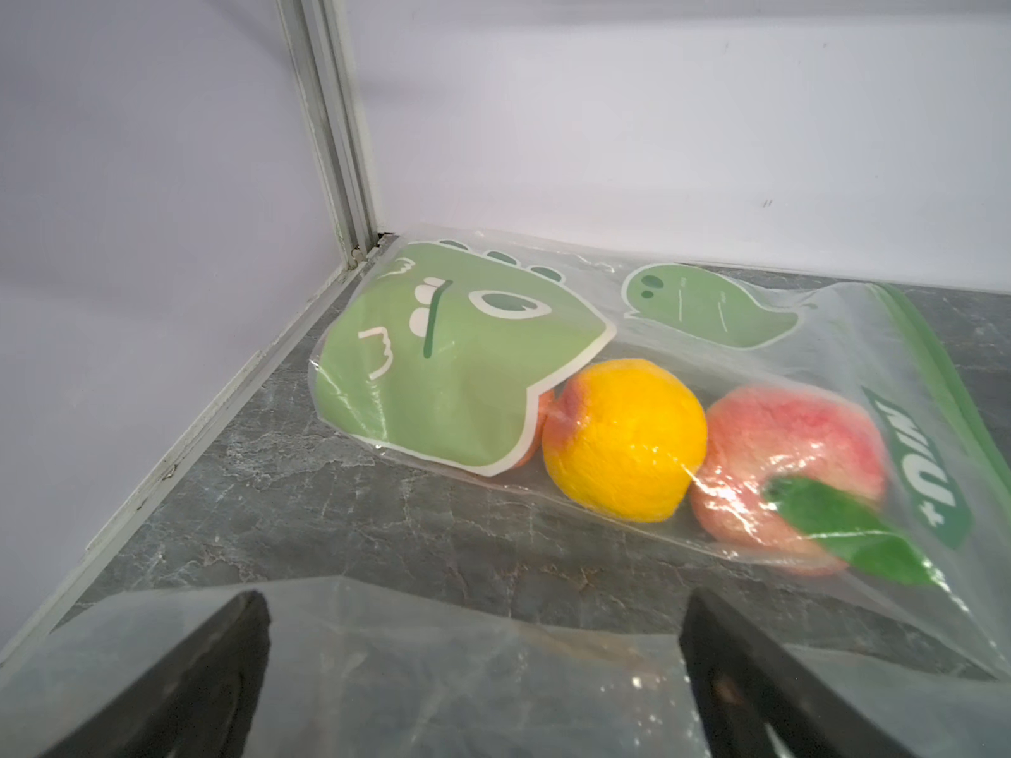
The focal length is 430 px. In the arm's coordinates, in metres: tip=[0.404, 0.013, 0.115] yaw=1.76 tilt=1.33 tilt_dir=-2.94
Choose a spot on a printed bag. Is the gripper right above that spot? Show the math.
Printed bag: pixel (446, 367)
Where the gripper would land: (480, 733)
Offset right in the picture ≈ -0.011 m
Offset up in the picture ≈ 0.125 m
Picture right, in the arm's axes = (cos(yaw), sin(yaw)) = (cos(1.76), sin(1.76)) = (-0.188, 0.982)
Picture up, in the arm's axes = (-sin(yaw), cos(yaw)) = (-0.982, -0.188)
Move = offset right × picture right + offset up × picture up = -0.011 × (-0.188, 0.982) + 0.125 × (-0.982, -0.188) = (-0.121, -0.034) m
New position = tip + move = (0.404, 0.013) + (-0.121, -0.034) = (0.283, -0.021) m
Distance to move = √((-0.121)² + (-0.034)²) = 0.126 m
Lined up (within 0.02 m)? 0.126 ≥ 0.02, so no
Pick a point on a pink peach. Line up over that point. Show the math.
Pink peach: pixel (793, 459)
Where the gripper would land: (480, 733)
Offset right in the picture ≈ 0.125 m
Offset up in the picture ≈ 0.064 m
Picture right, in the arm's axes = (cos(yaw), sin(yaw)) = (cos(1.76), sin(1.76)) = (-0.188, 0.982)
Picture up, in the arm's axes = (-sin(yaw), cos(yaw)) = (-0.982, -0.188)
Move = offset right × picture right + offset up × picture up = 0.125 × (-0.188, 0.982) + 0.064 × (-0.982, -0.188) = (-0.086, 0.111) m
New position = tip + move = (0.404, 0.013) + (-0.086, 0.111) = (0.318, 0.124) m
Distance to move = √((-0.086)² + 0.111²) = 0.140 m
Already lined up (within 0.02 m)? 0.140 ≥ 0.02, so no
